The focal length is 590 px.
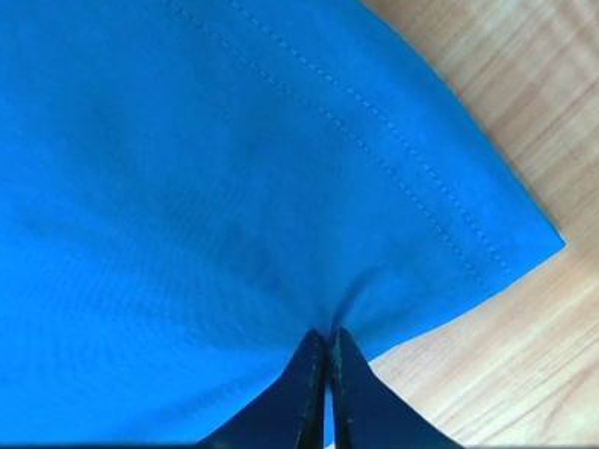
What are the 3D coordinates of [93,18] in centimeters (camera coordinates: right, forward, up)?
(-4.1, 12.2, 4.1)

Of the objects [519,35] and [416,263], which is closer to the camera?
[519,35]

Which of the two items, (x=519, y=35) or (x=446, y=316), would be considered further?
(x=446, y=316)

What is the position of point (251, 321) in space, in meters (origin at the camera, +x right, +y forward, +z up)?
(-0.012, 0.149, -0.025)

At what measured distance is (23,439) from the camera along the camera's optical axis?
175mm

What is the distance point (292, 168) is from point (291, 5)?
0.034 m

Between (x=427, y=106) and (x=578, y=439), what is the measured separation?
0.111m

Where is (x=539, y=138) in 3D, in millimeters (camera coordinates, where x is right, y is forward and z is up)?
(53, 129, 19)

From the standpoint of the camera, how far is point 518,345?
0.151m

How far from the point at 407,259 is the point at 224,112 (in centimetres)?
5.4

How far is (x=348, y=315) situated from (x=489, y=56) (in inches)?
2.67

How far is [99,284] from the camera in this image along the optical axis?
14.9 centimetres

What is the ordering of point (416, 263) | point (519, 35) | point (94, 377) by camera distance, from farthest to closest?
point (94, 377)
point (416, 263)
point (519, 35)

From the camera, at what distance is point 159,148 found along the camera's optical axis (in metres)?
0.132

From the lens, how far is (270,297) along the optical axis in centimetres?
14.6

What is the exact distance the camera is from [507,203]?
0.439 feet

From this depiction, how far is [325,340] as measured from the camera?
5.78 inches

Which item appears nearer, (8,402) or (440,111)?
(440,111)

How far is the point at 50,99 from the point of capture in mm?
128

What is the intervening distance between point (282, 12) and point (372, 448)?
0.086 meters

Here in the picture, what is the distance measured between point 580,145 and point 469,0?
0.135 feet

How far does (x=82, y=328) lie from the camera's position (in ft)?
0.511

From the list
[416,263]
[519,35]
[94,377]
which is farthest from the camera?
[94,377]
